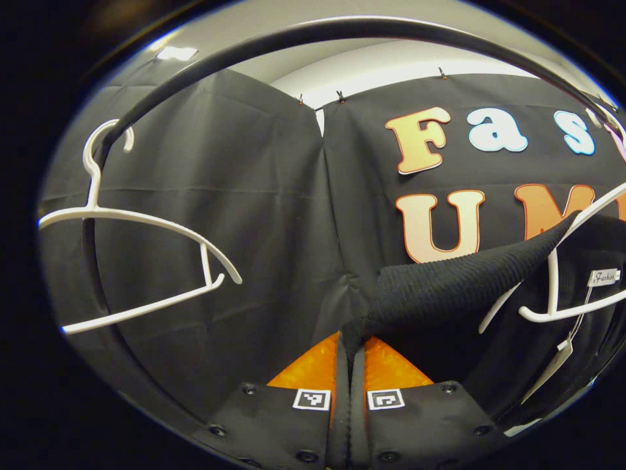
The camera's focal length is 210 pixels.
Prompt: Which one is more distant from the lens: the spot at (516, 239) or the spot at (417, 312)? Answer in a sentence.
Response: Between the spot at (516, 239) and the spot at (417, 312), the more distant from the lens is the spot at (516, 239).

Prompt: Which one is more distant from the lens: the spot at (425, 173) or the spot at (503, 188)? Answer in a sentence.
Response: Between the spot at (425, 173) and the spot at (503, 188), the more distant from the lens is the spot at (425, 173).

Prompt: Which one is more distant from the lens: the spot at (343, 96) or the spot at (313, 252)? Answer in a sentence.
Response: Between the spot at (343, 96) and the spot at (313, 252), the more distant from the lens is the spot at (343, 96).

